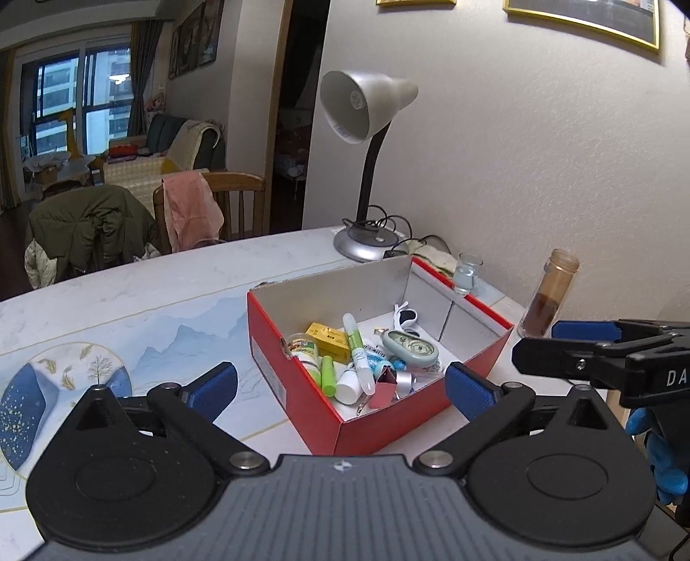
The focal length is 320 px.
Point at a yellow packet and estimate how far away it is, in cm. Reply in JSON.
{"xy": [329, 341], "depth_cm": 44.3}
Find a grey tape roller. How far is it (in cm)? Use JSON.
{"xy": [409, 348], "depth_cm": 42.8}
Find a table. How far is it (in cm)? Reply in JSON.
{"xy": [129, 294], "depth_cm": 51.0}
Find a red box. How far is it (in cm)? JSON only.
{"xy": [388, 414], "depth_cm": 27.8}
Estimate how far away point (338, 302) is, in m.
0.49
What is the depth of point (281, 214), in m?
2.98
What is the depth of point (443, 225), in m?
0.86
